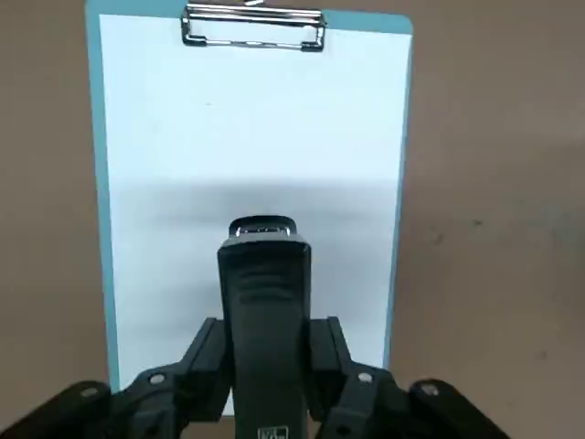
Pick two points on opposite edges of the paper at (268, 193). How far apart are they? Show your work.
Real size ≈ 20.9 cm
Edges: (110, 201), (397, 187)
Size in the image = √((397 − 110)² + (201 − 187)²) = 287 px
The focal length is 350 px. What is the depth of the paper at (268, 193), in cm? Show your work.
Distance from the camera = focal length × real size ÷ size in the image = 350 × 20.9 ÷ 287 = 25.5 cm
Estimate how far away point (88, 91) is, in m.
0.237
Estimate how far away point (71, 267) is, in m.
0.256
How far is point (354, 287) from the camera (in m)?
0.278
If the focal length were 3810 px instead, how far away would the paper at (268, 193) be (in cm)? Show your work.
Distance from the camera = focal length × real size ÷ size in the image = 3810 × 20.9 ÷ 287 = 277.5 cm
